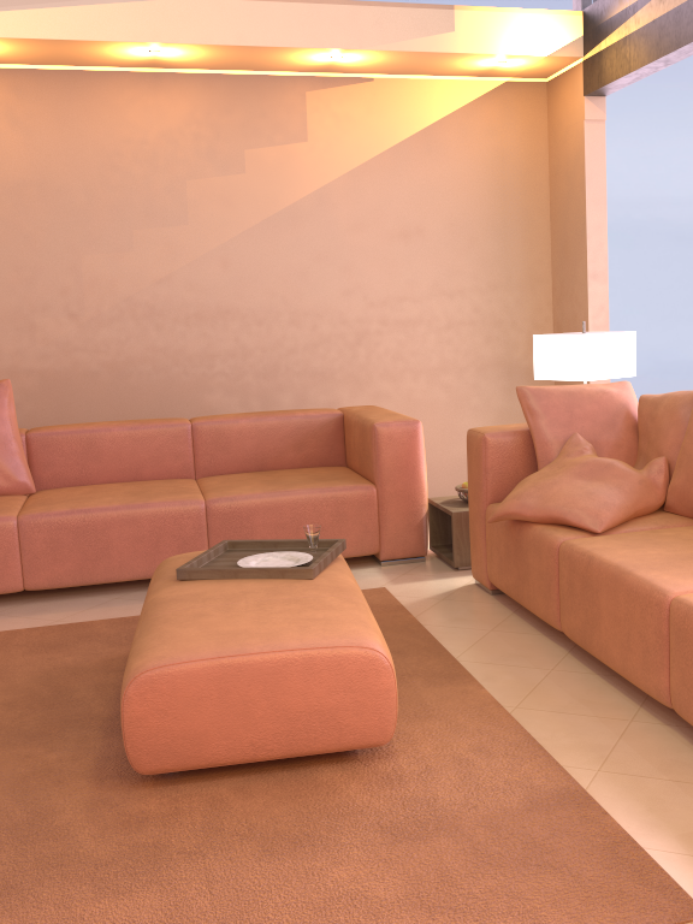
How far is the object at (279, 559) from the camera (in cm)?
341.6
